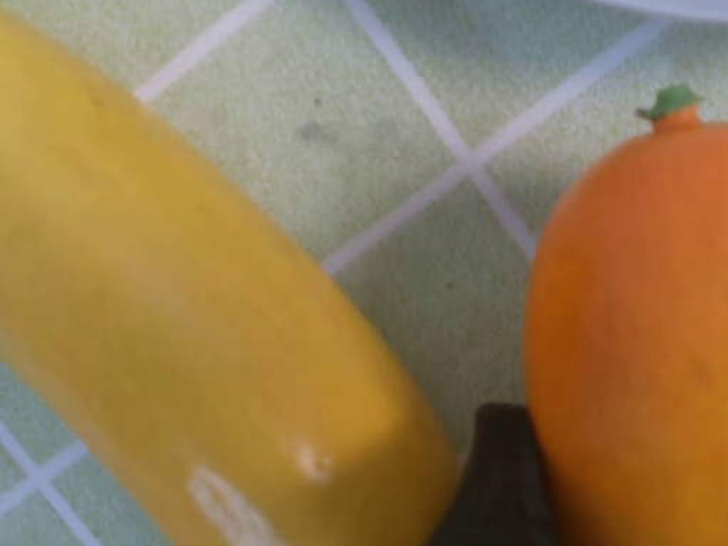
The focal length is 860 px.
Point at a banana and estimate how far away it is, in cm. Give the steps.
Pixel: (187, 384)
Edge pixels: (61, 414), (277, 228)
Size in the image = √((277 - 61)² + (414 - 228)²) = 285 px
True size ≈ 3.7 cm
Distance from the camera = focal length × true size / size in the image = 860 × 3.7 / 285 = 11.2 cm
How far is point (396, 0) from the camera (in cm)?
13.5
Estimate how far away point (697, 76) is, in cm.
13.3
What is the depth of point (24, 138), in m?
0.105
